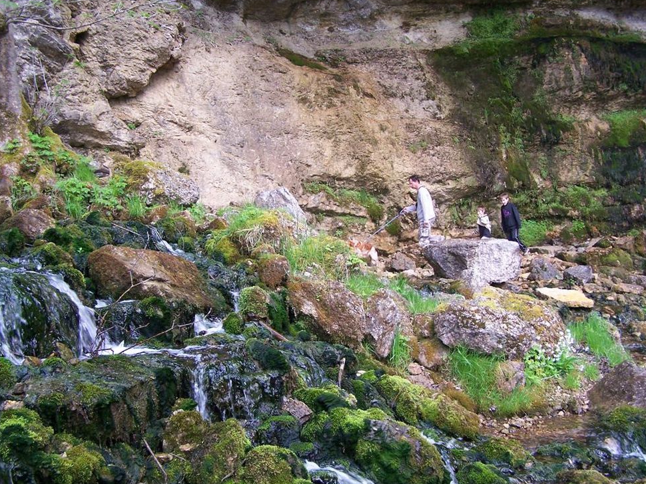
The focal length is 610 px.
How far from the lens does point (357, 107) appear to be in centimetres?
1416

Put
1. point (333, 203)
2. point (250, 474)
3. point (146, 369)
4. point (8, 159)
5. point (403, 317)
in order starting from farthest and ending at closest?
point (333, 203) → point (8, 159) → point (403, 317) → point (146, 369) → point (250, 474)

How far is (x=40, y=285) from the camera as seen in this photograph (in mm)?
4949

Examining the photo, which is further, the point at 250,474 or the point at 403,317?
the point at 403,317

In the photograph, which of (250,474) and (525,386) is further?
(525,386)

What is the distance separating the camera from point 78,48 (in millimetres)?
11218

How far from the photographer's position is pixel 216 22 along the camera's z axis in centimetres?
1347

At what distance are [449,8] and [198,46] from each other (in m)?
6.20

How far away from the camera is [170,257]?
629 centimetres

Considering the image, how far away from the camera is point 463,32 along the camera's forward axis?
14915mm

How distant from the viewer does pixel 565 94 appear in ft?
48.7

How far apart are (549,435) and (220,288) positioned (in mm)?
3532

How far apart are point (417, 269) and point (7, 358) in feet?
28.1

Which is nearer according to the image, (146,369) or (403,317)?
(146,369)

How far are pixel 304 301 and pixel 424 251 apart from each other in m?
4.71

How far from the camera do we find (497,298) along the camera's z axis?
7.19m

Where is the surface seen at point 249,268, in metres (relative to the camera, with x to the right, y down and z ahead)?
(-0.85, 0.31, 7.10)

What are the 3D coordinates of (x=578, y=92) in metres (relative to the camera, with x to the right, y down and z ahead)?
(6.20, -3.65, 14.83)

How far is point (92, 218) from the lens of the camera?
7.47 meters

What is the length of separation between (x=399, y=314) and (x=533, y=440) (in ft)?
6.63

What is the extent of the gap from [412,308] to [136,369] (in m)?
4.06

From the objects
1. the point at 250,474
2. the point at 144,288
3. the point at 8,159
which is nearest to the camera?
the point at 250,474

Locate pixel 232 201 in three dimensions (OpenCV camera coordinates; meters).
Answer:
(-1.79, -0.81, 12.15)
